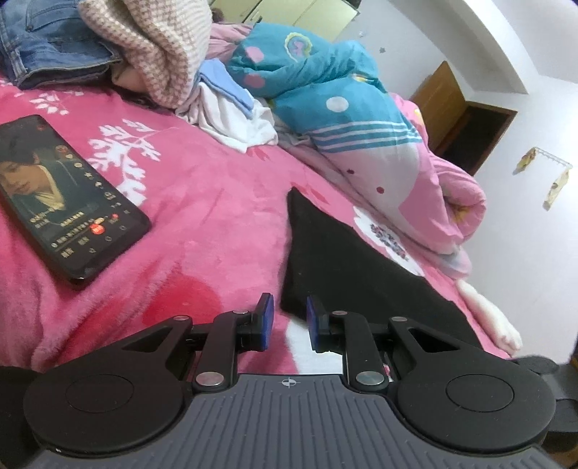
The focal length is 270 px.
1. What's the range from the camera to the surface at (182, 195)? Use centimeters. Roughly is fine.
Around 20 cm
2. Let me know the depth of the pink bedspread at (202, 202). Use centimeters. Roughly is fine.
Around 21 cm
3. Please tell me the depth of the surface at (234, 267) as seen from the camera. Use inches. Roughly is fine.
Around 7 in
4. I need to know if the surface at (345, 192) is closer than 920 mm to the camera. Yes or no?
Yes
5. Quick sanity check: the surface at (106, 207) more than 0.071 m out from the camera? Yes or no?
Yes
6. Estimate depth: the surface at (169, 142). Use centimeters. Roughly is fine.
Around 27 cm
